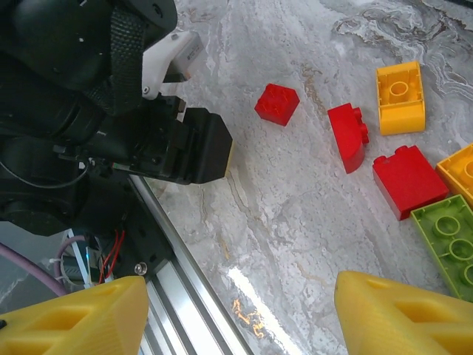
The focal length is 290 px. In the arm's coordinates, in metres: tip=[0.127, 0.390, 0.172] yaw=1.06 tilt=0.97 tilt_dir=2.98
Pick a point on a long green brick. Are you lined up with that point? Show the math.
Long green brick: pixel (444, 222)
Where the gripper would land if lowered straight down: (331, 301)
Error right in the image ≈ 0.084 m
Error up in the image ≈ 0.045 m
Image right, in the arm's axes = (cos(yaw), sin(yaw)) = (cos(1.06), sin(1.06)) = (0.489, 0.872)
Image up, in the arm's axes = (-sin(yaw), cos(yaw)) = (-0.872, 0.489)
Move = error right × image right + error up × image up = 0.084 × (0.489, 0.872) + 0.045 × (-0.872, 0.489) = (0.002, 0.095) m
New position = tip + move = (0.127, 0.390) + (0.002, 0.095) = (0.129, 0.485) m
Distance to move = √(0.002² + 0.095²) = 0.095 m
Lined up (within 0.02 m)? 0.095 ≥ 0.02, so no
